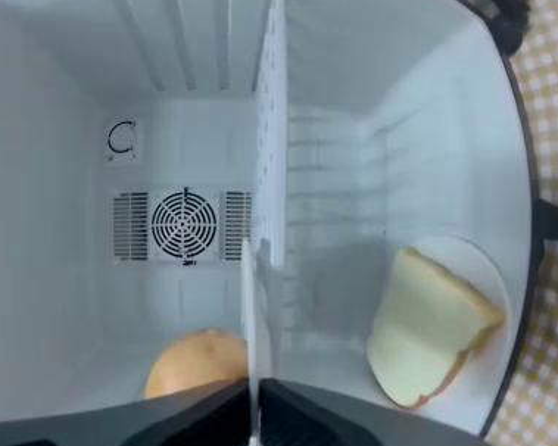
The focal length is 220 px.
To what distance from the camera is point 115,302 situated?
23.8 cm

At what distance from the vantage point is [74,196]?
0.20m

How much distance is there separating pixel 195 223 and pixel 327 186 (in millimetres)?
182

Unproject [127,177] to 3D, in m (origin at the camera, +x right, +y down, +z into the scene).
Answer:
(-0.198, -0.068, 0.261)

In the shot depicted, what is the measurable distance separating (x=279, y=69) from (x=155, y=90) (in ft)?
0.69

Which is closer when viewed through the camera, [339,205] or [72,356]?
[72,356]

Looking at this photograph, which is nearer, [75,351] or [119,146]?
[75,351]

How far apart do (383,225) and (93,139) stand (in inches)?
15.74

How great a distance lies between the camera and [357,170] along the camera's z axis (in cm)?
31.5

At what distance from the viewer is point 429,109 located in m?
0.21

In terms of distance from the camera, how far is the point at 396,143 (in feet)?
0.89

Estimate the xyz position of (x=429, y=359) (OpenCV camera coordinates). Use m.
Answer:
(0.133, 0.111, 0.151)

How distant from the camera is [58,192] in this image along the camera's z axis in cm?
17.6

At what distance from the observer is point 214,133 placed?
283mm

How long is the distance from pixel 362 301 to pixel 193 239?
0.25 metres

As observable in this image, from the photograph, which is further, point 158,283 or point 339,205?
point 339,205

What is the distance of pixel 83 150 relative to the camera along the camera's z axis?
21.7 centimetres

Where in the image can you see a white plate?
[489, 286]
